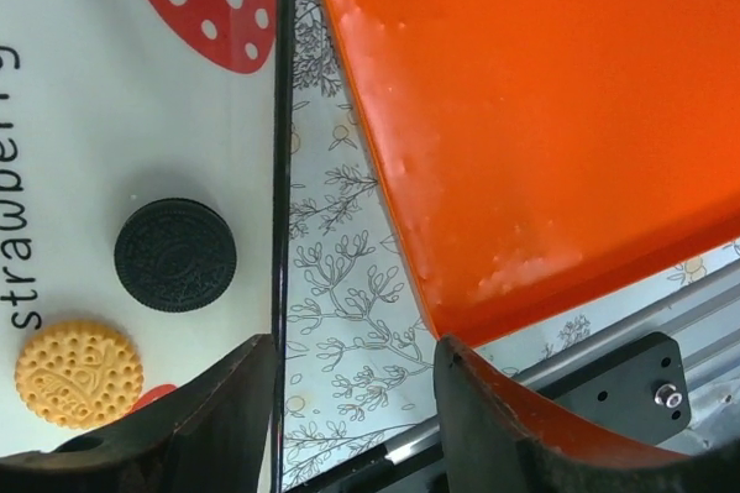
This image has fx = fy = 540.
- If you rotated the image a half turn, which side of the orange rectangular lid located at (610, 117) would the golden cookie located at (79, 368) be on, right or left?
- right
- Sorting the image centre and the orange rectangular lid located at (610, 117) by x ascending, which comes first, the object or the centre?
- the centre
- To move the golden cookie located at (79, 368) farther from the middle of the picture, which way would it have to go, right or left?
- left
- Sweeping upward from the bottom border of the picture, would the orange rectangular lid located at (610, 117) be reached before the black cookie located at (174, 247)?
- no
